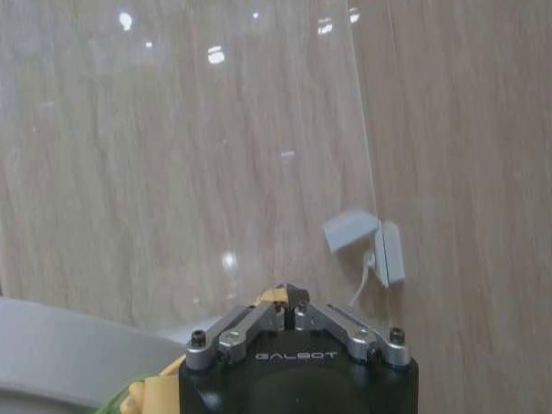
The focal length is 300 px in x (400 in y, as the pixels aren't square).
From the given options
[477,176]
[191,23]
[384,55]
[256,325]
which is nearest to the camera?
[256,325]

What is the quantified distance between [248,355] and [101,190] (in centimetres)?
83.9

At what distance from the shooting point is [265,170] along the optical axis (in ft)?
2.639

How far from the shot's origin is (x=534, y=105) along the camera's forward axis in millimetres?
263

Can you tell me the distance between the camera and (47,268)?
82.9 centimetres

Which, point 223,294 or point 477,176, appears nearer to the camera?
point 477,176

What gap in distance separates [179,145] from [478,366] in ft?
2.418

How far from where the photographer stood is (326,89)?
2.584 feet

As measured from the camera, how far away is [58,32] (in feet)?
2.613

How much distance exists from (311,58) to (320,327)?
2.379ft

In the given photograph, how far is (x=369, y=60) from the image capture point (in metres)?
0.675

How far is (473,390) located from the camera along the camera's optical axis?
17.00 inches

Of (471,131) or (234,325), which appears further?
(471,131)

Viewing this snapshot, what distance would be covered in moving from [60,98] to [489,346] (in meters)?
1.034

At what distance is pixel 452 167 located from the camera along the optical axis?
40.7 centimetres

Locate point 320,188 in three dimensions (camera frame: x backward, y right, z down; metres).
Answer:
(-0.802, 0.120, -0.039)

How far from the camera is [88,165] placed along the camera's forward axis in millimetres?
814

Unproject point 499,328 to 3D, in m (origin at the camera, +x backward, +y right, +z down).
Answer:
(-0.351, 0.269, 0.110)

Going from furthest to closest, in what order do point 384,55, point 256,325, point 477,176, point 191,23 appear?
1. point 191,23
2. point 384,55
3. point 477,176
4. point 256,325

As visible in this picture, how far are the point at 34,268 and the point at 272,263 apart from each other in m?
0.677

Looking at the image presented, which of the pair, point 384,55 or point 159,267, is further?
point 159,267

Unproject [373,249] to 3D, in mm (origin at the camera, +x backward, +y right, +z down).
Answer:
(-695, 229, 74)

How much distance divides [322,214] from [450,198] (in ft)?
1.317
